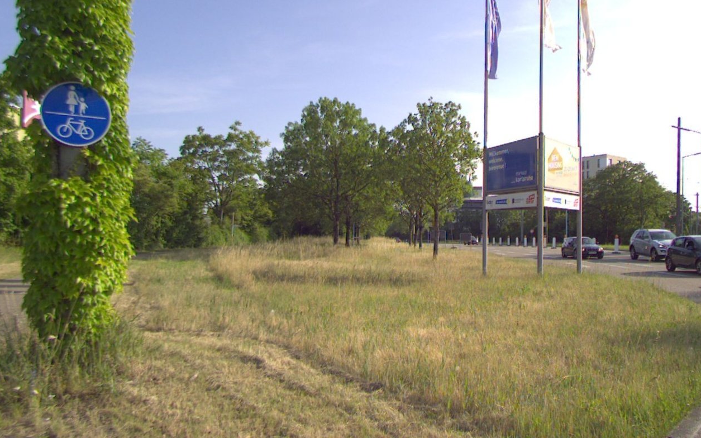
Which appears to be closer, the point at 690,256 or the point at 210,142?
the point at 690,256

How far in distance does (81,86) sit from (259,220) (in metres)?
60.3

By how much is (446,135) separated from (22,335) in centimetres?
2786

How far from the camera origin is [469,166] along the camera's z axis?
1235 inches

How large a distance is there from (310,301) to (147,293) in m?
3.99

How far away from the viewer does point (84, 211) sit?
3071 centimetres

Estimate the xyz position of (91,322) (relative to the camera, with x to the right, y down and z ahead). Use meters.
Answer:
(-3.67, 1.42, 8.11)

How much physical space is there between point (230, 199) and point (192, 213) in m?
12.5

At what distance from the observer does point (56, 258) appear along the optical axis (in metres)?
25.7

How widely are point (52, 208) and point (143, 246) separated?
9.53 meters

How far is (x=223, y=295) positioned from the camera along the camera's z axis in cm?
1154

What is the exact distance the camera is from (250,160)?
192ft

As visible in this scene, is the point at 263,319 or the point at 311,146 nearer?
the point at 263,319

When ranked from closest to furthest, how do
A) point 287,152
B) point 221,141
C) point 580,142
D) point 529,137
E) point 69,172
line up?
point 529,137, point 580,142, point 69,172, point 287,152, point 221,141

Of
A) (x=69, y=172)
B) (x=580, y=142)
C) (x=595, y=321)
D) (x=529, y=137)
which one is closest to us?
(x=595, y=321)

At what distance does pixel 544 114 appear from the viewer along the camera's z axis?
16387 mm

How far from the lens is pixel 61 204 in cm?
3117

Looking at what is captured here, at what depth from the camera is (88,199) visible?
32.1m

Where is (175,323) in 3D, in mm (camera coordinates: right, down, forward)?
(-2424, 1409, 7864)

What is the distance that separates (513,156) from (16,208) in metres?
15.2

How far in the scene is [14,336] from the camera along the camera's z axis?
5576 millimetres

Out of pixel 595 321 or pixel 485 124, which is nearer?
pixel 595 321

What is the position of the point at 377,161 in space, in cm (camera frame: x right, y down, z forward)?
(167, -332, 3307)
